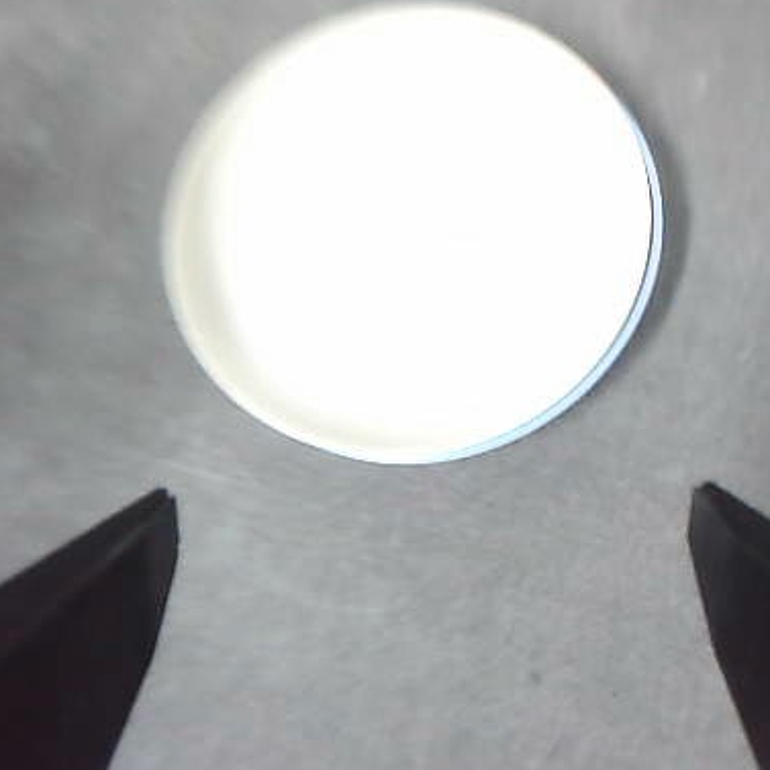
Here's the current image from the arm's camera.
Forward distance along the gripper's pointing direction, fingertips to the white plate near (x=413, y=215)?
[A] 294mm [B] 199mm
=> [A] 294mm
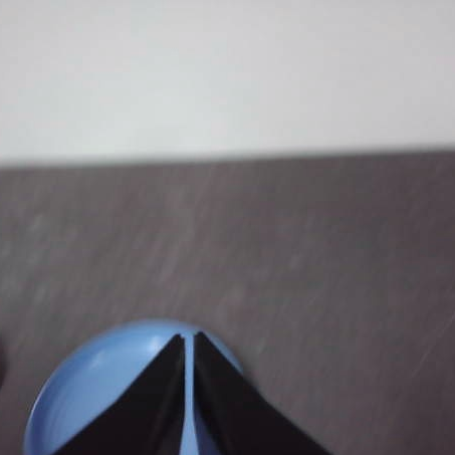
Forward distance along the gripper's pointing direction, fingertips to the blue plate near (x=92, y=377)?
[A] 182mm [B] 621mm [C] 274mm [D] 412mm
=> [C] 274mm
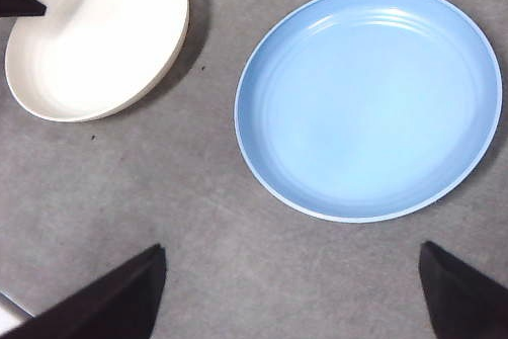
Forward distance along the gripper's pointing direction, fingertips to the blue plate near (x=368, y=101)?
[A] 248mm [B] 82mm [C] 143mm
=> [A] 248mm
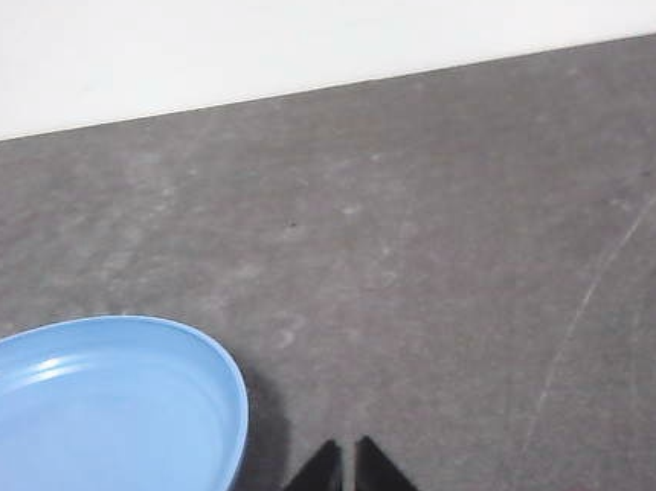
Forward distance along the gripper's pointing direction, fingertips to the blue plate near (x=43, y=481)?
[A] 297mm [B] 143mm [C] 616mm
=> [B] 143mm
